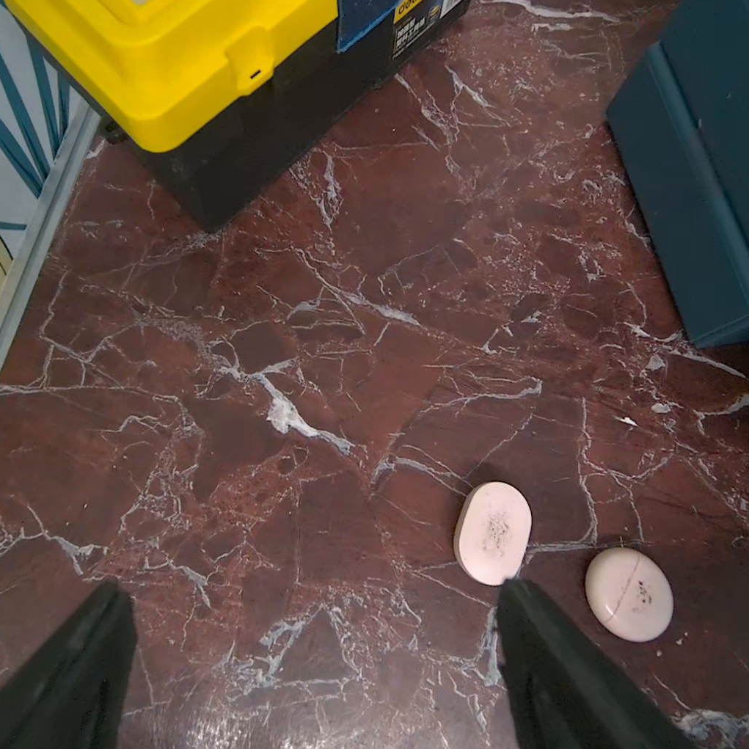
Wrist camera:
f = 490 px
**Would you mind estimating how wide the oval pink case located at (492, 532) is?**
~4.5 cm

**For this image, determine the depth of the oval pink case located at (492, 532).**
~31.1 cm

